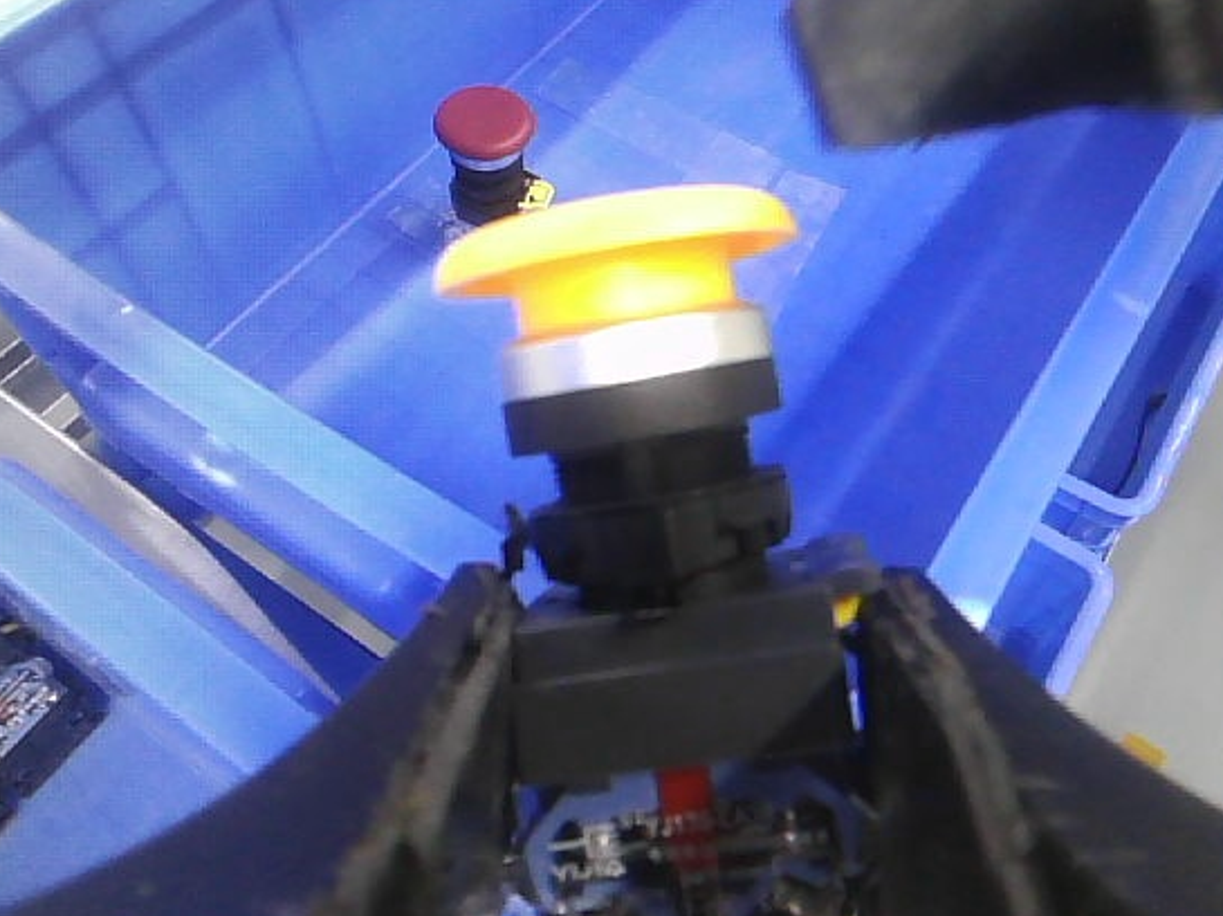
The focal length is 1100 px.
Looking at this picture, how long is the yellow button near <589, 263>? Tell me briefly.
Roughly 3.7 cm.
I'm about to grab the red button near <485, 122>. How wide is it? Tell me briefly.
I'd put it at 3.8 cm.
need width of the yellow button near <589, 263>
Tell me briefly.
I'd say 1.2 cm.
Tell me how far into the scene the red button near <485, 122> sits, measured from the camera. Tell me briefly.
Close to 42.4 cm.
